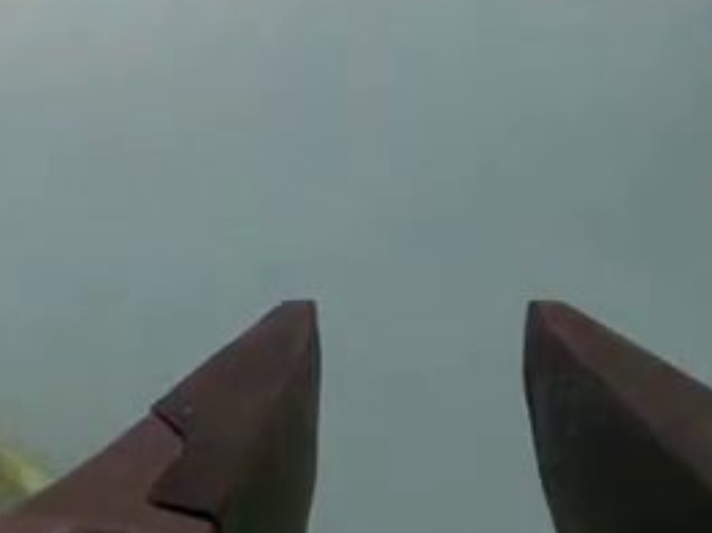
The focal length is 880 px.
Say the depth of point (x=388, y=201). 15.0 inches
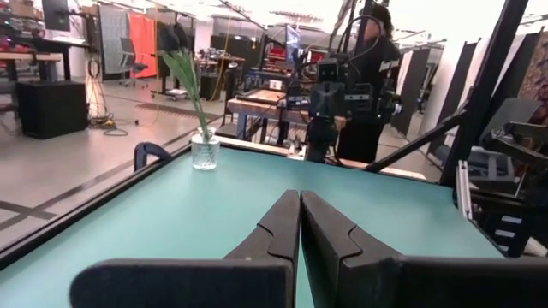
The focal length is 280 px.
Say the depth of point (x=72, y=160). 100.8 inches
